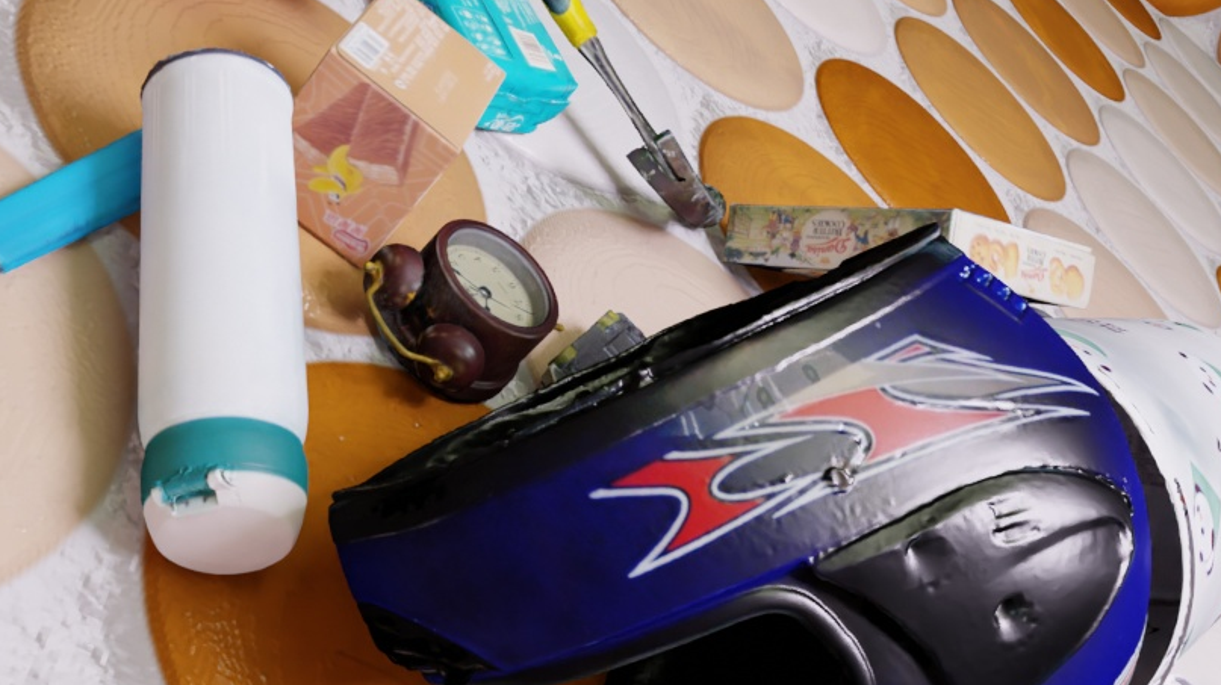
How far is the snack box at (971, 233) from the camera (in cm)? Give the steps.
Edges: (723, 221), (1093, 268)
Real size across the view: about 25.5 cm
Size in pixels = sqrt((1093 - 723)^2 + (268 - 221)^2) = 373 px
Focal length: about 1390 px
Depth = focal length * real size / size in pixels = 1390 * 25.5 / 373 = 95.0 cm
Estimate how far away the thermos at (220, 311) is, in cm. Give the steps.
Edges: (224, 49), (220, 575)
Real size across the view: about 21.7 cm
Size in pixels = sqrt((224 - 220)^2 + (575 - 49)^2) = 526 px
Depth = focal length * real size / size in pixels = 1390 * 21.7 / 526 = 57.3 cm
